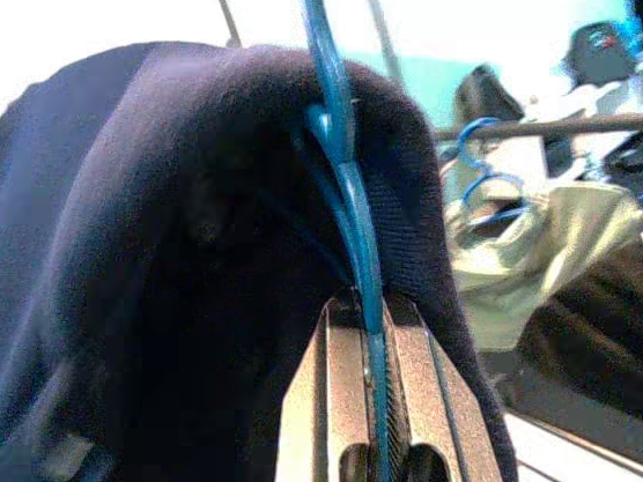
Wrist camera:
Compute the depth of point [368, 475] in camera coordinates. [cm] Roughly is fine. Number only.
7
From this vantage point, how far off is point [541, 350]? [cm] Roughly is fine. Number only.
44
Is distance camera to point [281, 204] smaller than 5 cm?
Nope
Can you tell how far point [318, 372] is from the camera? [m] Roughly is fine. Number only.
0.08
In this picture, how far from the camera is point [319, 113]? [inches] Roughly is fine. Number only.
3
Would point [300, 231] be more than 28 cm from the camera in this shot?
Nope
